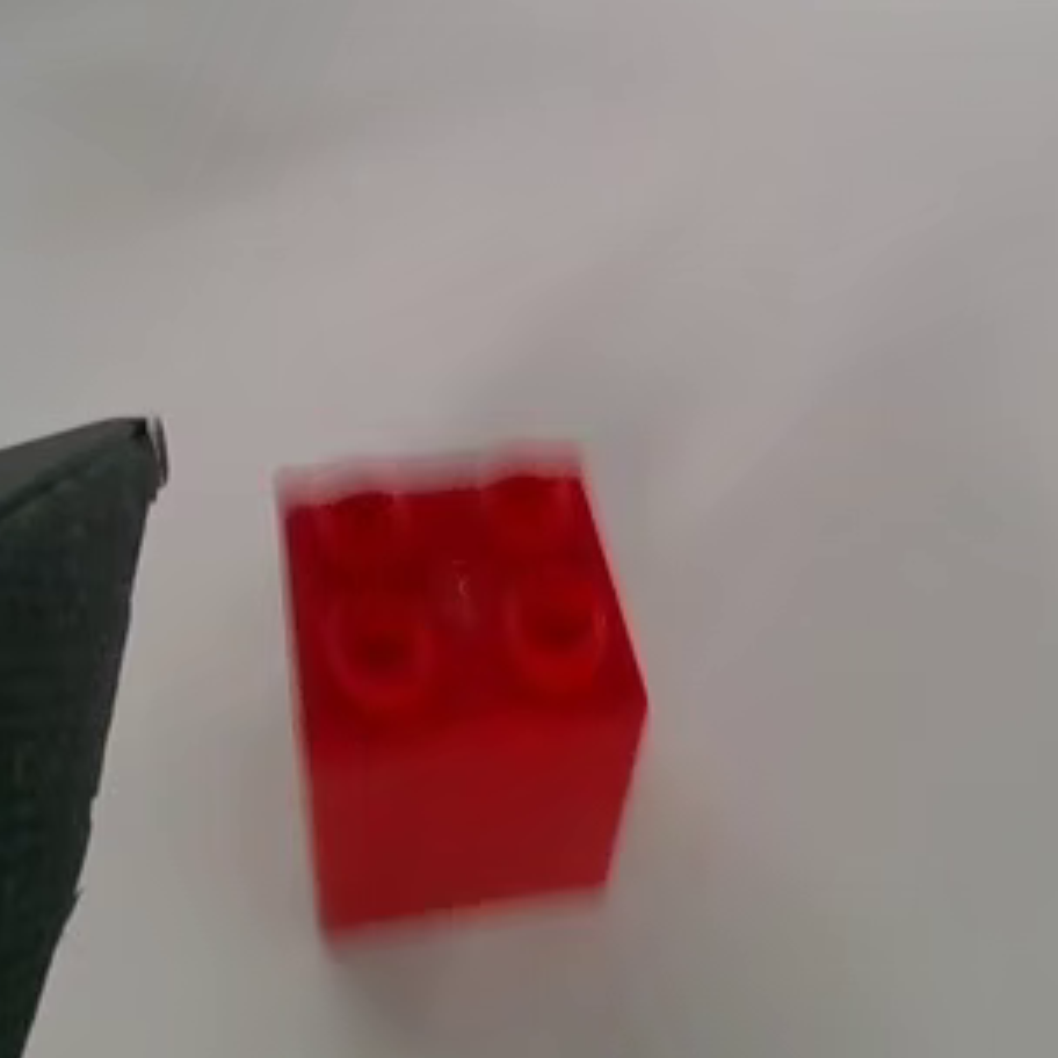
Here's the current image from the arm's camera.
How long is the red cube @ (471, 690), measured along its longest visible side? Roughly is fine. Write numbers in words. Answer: forty-seven millimetres
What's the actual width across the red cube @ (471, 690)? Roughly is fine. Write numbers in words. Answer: thirty-two millimetres
